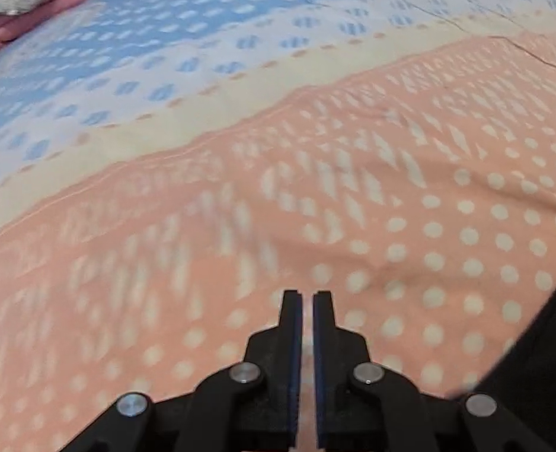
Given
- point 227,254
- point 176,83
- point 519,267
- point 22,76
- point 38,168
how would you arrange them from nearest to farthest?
1. point 519,267
2. point 227,254
3. point 38,168
4. point 176,83
5. point 22,76

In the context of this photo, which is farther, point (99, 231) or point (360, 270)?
point (99, 231)

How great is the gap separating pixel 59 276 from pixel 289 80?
24.3 cm

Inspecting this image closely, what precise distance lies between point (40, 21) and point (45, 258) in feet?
3.42

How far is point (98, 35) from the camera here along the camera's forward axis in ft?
1.77

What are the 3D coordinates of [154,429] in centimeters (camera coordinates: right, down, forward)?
(-3.0, 4.8, 7.3)

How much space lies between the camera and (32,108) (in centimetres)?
38.3

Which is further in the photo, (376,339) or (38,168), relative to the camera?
(38,168)

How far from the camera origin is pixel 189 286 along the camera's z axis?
0.19 metres

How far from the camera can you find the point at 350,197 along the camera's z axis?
0.670 ft

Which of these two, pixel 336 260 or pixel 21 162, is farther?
pixel 21 162

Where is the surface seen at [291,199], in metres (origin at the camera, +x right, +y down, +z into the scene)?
(0.008, -0.016, 0.215)

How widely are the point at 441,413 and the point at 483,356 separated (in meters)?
0.09

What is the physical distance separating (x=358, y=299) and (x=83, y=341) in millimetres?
154

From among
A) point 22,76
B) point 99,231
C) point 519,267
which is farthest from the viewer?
point 22,76

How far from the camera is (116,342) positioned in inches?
7.00

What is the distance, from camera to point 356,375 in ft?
0.26

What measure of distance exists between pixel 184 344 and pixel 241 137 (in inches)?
6.07

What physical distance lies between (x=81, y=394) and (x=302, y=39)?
0.38 m

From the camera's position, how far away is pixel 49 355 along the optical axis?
0.18 meters

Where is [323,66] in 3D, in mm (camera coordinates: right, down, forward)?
(40, -147, 311)

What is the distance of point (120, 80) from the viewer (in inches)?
14.51

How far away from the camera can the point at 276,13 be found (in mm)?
425
